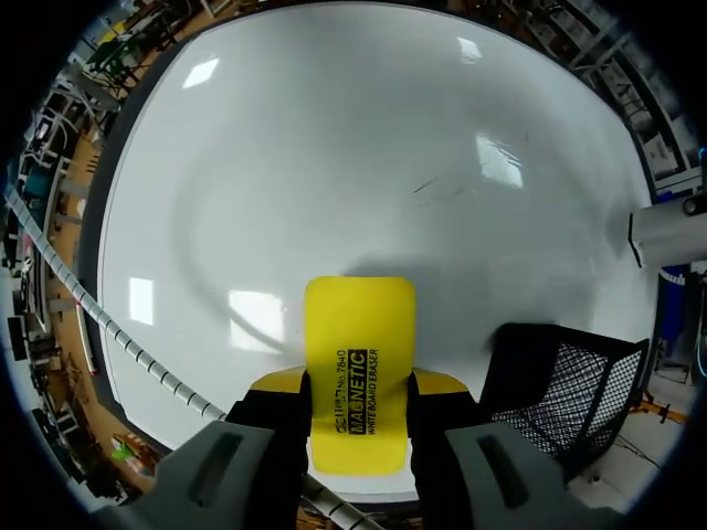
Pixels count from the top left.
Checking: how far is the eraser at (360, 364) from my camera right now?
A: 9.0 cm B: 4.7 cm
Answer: A
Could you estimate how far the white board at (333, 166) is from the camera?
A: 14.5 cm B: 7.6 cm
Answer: A
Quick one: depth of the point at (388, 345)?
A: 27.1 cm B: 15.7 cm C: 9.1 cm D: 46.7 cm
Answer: C
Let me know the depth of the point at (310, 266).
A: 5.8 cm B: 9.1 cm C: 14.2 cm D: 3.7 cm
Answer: C
